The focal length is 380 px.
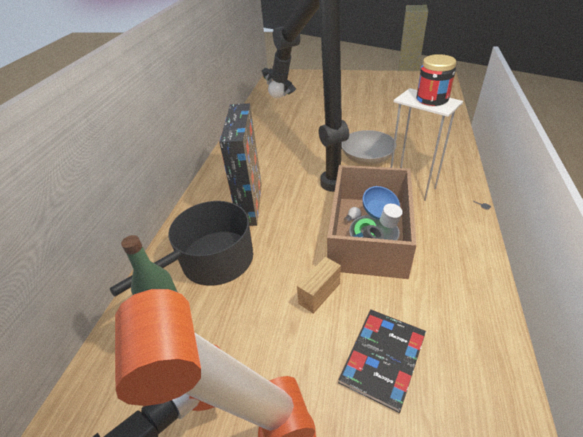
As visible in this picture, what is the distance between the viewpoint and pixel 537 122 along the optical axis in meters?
1.212

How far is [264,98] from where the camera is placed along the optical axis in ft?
5.711

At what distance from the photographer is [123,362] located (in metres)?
0.339

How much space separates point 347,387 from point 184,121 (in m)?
0.907

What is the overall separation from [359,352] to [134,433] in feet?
1.416

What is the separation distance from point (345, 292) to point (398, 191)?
1.226 feet

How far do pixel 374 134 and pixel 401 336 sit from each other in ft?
2.577

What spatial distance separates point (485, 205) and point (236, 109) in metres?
0.766

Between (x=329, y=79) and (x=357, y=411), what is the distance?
776 millimetres

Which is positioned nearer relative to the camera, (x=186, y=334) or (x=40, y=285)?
(x=186, y=334)

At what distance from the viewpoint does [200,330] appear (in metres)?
0.852

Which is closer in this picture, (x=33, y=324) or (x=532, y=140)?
(x=33, y=324)

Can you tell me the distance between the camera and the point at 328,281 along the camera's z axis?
85.6cm

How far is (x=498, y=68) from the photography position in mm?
1633

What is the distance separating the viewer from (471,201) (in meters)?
1.119

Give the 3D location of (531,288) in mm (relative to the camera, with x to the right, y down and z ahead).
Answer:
(710, 208, 1114)

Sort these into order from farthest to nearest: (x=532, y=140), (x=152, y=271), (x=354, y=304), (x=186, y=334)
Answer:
(x=532, y=140)
(x=354, y=304)
(x=152, y=271)
(x=186, y=334)

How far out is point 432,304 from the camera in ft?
2.837

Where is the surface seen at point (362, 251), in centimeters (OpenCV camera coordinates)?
(16.7, 7.8, 88.6)

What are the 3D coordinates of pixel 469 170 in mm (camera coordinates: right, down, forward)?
(584, -159, 1234)

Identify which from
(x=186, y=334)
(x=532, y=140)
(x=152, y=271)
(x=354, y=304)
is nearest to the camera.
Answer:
(x=186, y=334)

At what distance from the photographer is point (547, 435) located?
0.653 m
